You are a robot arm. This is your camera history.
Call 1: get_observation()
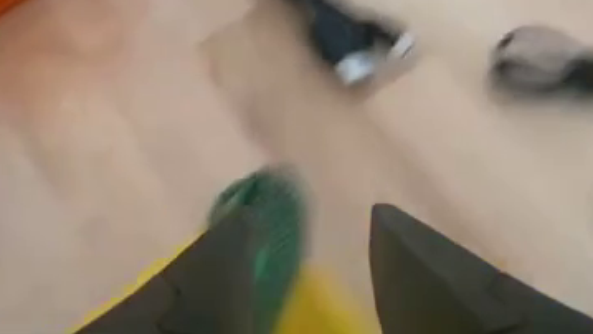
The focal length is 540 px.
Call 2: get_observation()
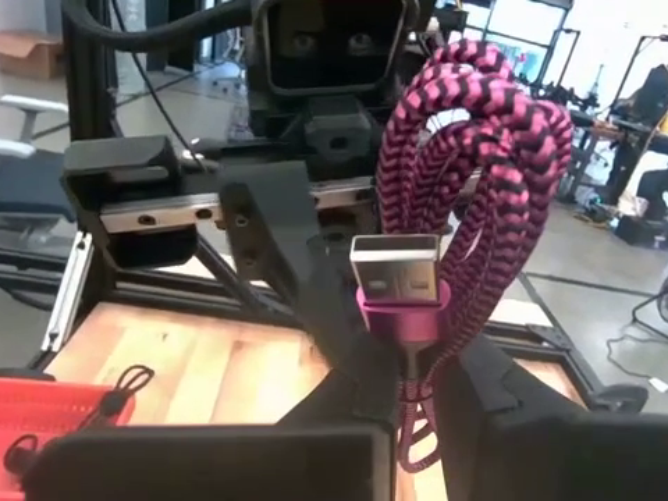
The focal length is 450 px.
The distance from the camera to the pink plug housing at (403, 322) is 8.6 cm.
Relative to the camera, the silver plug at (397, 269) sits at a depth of 8.1 cm.
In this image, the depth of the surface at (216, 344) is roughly 62.7 cm.
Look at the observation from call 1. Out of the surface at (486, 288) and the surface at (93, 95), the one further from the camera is the surface at (93, 95).
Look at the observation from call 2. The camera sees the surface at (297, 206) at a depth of 15.0 cm.
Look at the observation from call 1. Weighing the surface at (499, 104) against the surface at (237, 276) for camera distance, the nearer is the surface at (237, 276).
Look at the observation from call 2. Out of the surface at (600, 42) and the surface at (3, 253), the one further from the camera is the surface at (600, 42).
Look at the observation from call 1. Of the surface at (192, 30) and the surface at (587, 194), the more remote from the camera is the surface at (192, 30).
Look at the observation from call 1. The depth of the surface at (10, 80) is 27.3 cm.
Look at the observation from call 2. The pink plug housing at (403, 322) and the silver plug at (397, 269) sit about 1.2 cm from each other.
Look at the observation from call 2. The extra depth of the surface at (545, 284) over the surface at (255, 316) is 233.2 cm.
